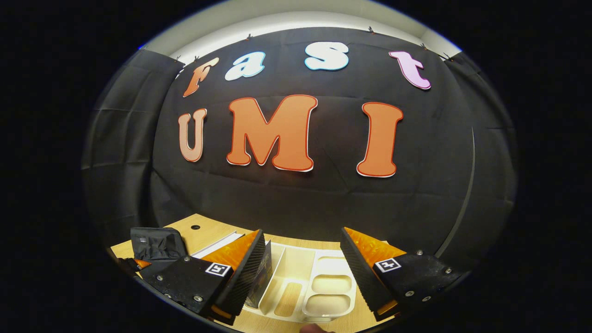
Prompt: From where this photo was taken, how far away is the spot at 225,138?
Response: 24 in

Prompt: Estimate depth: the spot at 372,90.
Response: 17 in

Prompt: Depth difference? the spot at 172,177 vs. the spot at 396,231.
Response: 9 in

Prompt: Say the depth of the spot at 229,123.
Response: 23 in

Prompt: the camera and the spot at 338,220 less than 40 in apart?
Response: yes

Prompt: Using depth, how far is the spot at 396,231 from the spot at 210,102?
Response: 46 in

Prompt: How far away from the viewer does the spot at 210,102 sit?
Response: 23 in

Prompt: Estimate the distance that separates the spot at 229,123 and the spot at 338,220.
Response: 27 in

